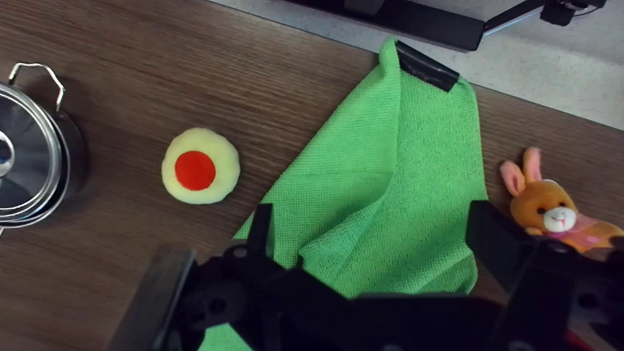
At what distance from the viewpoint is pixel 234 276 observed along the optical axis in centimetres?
10.6

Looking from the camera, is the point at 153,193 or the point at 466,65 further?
the point at 466,65

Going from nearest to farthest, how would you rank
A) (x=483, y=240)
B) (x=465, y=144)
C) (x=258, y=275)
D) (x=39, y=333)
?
(x=258, y=275)
(x=483, y=240)
(x=465, y=144)
(x=39, y=333)

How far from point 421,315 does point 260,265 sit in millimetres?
47

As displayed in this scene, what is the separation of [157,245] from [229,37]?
0.171 meters

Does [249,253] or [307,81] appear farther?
[307,81]

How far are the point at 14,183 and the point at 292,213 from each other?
0.198 m

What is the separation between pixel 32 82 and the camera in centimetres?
27.5

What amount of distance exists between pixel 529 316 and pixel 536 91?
3.189 ft

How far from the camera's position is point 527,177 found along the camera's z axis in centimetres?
25.1

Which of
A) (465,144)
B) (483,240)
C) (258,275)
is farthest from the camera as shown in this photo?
(465,144)

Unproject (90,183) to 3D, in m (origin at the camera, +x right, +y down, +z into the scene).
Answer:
(-0.175, 0.005, 0.283)

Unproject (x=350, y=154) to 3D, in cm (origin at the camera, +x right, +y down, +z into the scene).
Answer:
(2.8, -1.6, 26.3)

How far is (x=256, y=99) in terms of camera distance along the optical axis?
272mm

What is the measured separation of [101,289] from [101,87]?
16.2 centimetres

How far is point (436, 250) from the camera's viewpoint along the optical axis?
0.874ft

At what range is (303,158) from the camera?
10.50 inches

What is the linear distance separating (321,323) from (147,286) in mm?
50

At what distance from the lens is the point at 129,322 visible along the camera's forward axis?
8.4 cm

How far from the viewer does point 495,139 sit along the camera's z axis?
264 mm

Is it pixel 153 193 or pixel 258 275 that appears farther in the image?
pixel 153 193

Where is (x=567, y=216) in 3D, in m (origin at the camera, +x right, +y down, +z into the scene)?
(0.163, 0.025, 0.229)

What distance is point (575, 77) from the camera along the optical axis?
0.865 m
